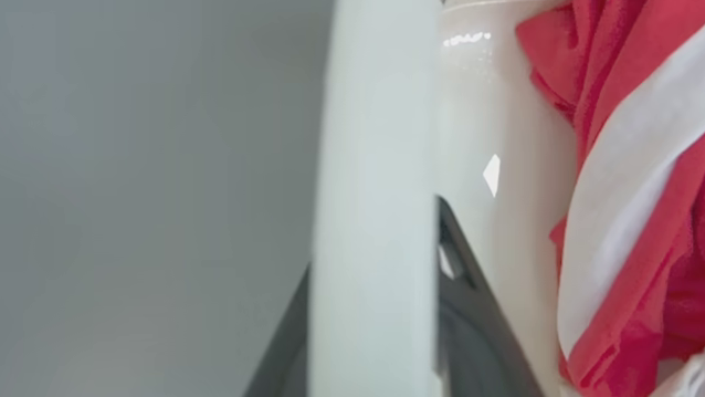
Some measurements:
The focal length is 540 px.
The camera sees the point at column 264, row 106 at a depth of 260 mm.
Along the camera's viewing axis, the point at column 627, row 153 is 147 mm out.
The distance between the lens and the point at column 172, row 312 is 267 mm.
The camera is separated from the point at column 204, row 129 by 270 mm.
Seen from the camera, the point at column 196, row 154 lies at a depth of 270 mm.
